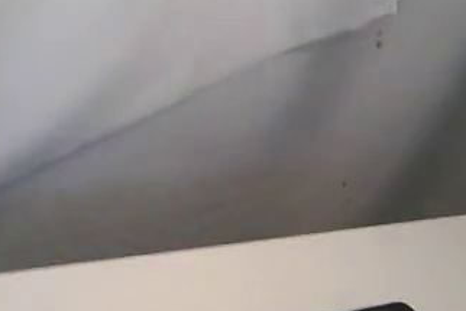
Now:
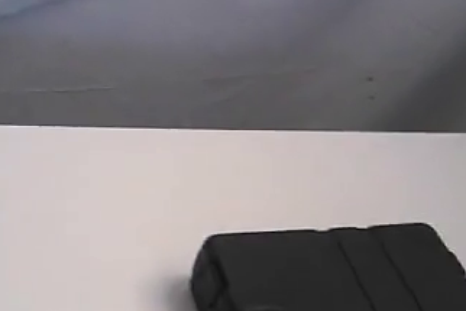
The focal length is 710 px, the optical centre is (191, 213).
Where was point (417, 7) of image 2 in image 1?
[371, 118]
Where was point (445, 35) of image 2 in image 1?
[402, 137]
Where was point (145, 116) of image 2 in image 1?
[145, 249]
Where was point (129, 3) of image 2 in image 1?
[117, 154]
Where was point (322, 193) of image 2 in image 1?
[308, 290]
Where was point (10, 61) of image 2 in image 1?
[19, 219]
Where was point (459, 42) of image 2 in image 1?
[417, 141]
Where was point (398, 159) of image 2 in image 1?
[373, 251]
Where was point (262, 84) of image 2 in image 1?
[247, 204]
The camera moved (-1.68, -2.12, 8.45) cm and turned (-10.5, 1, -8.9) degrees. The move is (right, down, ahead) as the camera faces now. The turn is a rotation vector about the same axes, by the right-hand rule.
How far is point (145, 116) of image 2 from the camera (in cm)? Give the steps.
Match in image 1: (145, 249)
Lens distortion: small
With the camera's turn undone = (145, 249) rotated by (10.5, -1, 8.9) degrees = (137, 110)
Disparity in x = 137 - 145 = -8 px, too small to triangulate
Estimated depth ≈ 105.4 cm
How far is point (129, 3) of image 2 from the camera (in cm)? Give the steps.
Match in image 1: (117, 154)
Lens distortion: small
With the camera's turn undone = (117, 154) rotated by (10.5, -1, 8.9) degrees = (122, 7)
Disparity in x = 122 - 129 = -7 px, too small to triangulate
Estimated depth ≈ 90.6 cm
